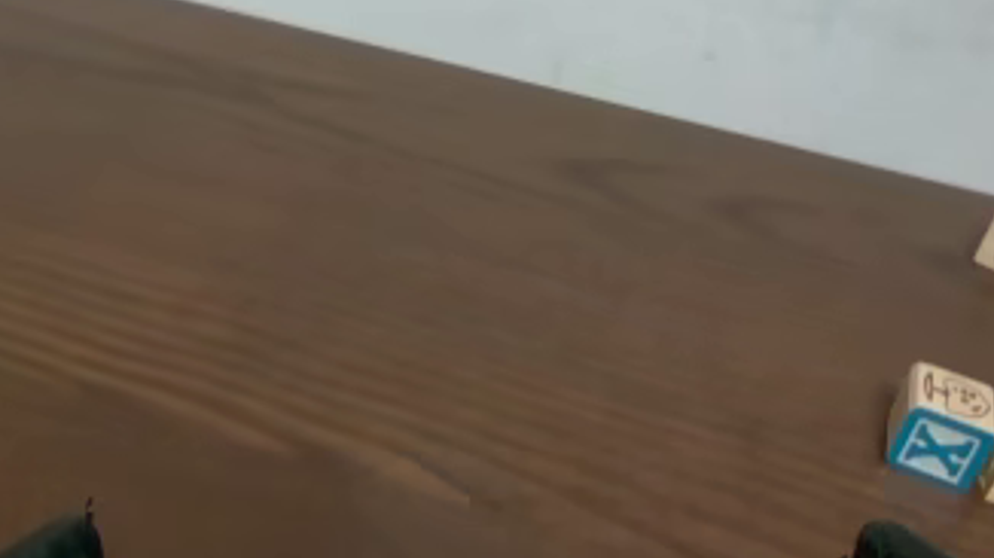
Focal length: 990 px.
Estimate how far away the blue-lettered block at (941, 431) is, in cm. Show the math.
True size ≈ 4.2 cm
Edge pixels: (924, 478), (963, 375)
Apparent size = √((963 − 924)² + (478 − 375)²) = 110 px
Distance from the camera = focal length × true size ÷ apparent size = 990 × 4.2 ÷ 110 = 37.8 cm
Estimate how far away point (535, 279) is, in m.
0.440
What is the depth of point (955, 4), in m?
0.547
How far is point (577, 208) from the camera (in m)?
0.498
